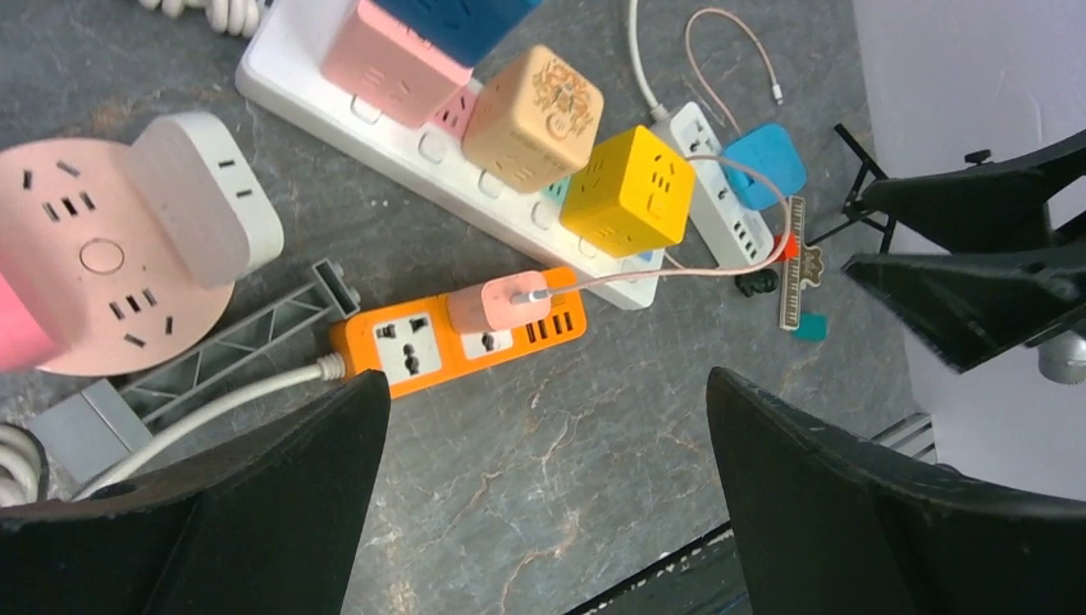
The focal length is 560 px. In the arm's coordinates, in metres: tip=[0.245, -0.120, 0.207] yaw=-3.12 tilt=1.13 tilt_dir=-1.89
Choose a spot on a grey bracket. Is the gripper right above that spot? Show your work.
Grey bracket: at (160, 393)
Where the gripper would land: (340, 385)
Error right in the image ≈ -0.084 m
Error up in the image ≈ -0.004 m
Image right, in the arm's axes = (cos(yaw), sin(yaw)) = (cos(-3.12), sin(-3.12)) = (-1.000, -0.022)
Image up, in the arm's axes = (-sin(yaw), cos(yaw)) = (0.022, -1.000)
Move = error right * image right + error up * image up = -0.084 * (-1.000, -0.022) + (-0.004) * (0.022, -1.000) = (0.084, 0.006) m
New position = tip + move = (0.245, -0.120) + (0.084, 0.006) = (0.329, -0.114) m
Distance to move = sqrt(0.084^2 + 0.006^2) = 0.084 m
Lined up (within 0.02 m)? 0.084 >= 0.02, so no
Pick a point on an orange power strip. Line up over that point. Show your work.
Orange power strip: at (397, 340)
Where the gripper would land: (340, 385)
Error right in the image ≈ 0.021 m
Error up in the image ≈ 0.025 m
Image right, in the arm's axes = (cos(yaw), sin(yaw)) = (cos(-3.12), sin(-3.12)) = (-1.000, -0.022)
Image up, in the arm's axes = (-sin(yaw), cos(yaw)) = (0.022, -1.000)
Move = error right * image right + error up * image up = 0.021 * (-1.000, -0.022) + 0.025 * (0.022, -1.000) = (-0.020, -0.025) m
New position = tip + move = (0.245, -0.120) + (-0.020, -0.025) = (0.225, -0.145) m
Distance to move = sqrt((-0.020)^2 + (-0.025)^2) = 0.032 m
Lined up to begin with (within 0.02 m)? 0.032 >= 0.02, so no
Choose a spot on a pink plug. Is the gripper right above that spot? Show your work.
Pink plug: at (484, 310)
Where the gripper would land: (340, 385)
Error right in the image ≈ 0.051 m
Error up in the image ≈ 0.038 m
Image right, in the arm's axes = (cos(yaw), sin(yaw)) = (cos(-3.12), sin(-3.12)) = (-1.000, -0.022)
Image up, in the arm's axes = (-sin(yaw), cos(yaw)) = (0.022, -1.000)
Move = error right * image right + error up * image up = 0.051 * (-1.000, -0.022) + 0.038 * (0.022, -1.000) = (-0.050, -0.039) m
New position = tip + move = (0.245, -0.120) + (-0.050, -0.039) = (0.195, -0.159) m
Distance to move = sqrt((-0.050)^2 + (-0.039)^2) = 0.063 m
Lined up (within 0.02 m)? 0.063 >= 0.02, so no
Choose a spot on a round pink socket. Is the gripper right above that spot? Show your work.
Round pink socket: at (89, 244)
Where the gripper would land: (340, 385)
Error right in the image ≈ -0.114 m
Error up in the image ≈ 0.057 m
Image right, in the arm's axes = (cos(yaw), sin(yaw)) = (cos(-3.12), sin(-3.12)) = (-1.000, -0.022)
Image up, in the arm's axes = (-sin(yaw), cos(yaw)) = (0.022, -1.000)
Move = error right * image right + error up * image up = -0.114 * (-1.000, -0.022) + 0.057 * (0.022, -1.000) = (0.115, -0.054) m
New position = tip + move = (0.245, -0.120) + (0.115, -0.054) = (0.360, -0.174) m
Distance to move = sqrt(0.115^2 + (-0.054)^2) = 0.127 m
Lined up (within 0.02 m)? 0.127 >= 0.02, so no
